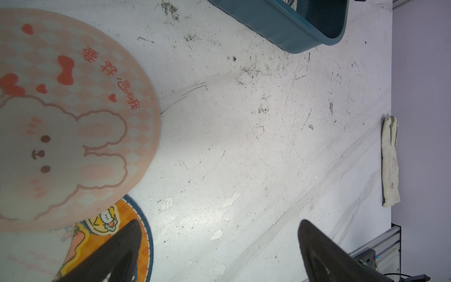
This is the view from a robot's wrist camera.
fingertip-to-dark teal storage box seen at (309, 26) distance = 23.7 centimeters
